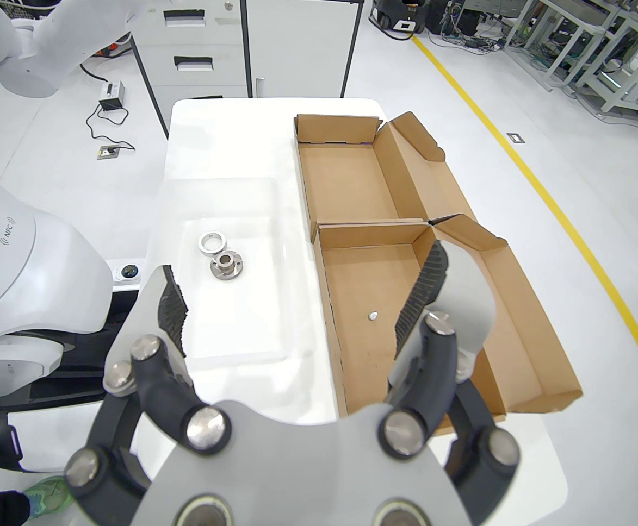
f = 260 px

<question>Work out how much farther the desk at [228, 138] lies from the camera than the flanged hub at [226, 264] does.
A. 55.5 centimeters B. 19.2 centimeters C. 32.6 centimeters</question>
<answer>B</answer>
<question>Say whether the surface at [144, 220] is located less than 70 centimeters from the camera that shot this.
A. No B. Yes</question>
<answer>A</answer>
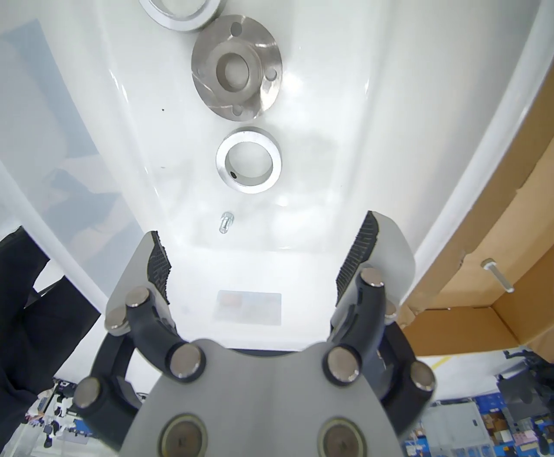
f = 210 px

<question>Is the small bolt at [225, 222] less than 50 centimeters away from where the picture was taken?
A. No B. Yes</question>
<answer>B</answer>
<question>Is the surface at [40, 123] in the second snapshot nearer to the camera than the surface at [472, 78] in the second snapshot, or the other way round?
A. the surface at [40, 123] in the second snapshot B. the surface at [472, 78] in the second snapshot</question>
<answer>B</answer>
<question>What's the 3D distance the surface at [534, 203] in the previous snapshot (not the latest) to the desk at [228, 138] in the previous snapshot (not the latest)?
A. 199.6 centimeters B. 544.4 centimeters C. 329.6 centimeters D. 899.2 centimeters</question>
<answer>A</answer>
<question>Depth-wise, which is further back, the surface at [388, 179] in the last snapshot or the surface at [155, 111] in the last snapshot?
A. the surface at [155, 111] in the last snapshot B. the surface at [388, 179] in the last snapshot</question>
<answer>B</answer>
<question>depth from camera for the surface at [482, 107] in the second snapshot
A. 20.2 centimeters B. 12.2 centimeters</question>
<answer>B</answer>
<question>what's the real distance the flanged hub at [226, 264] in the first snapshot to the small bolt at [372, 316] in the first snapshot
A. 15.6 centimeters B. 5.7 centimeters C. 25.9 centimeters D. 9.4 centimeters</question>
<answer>C</answer>
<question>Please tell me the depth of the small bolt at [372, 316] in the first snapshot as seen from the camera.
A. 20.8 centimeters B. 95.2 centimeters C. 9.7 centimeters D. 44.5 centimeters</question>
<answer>D</answer>
